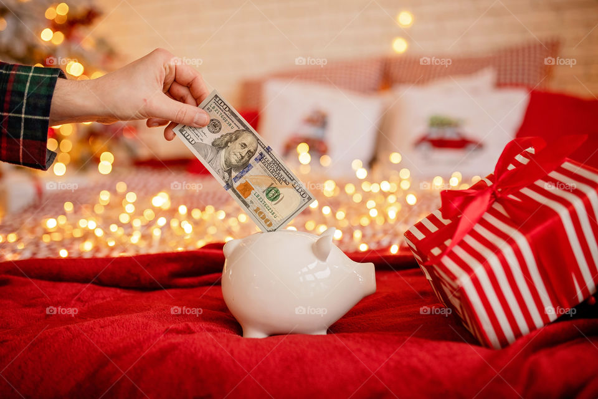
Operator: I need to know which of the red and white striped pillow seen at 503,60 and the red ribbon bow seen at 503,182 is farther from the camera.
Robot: red and white striped pillow
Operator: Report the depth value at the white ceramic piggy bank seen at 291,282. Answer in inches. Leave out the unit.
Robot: 24.4
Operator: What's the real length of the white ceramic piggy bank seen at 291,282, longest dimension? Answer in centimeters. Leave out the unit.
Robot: 16.4
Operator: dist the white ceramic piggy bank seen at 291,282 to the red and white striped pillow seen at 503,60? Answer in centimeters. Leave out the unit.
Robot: 114.5
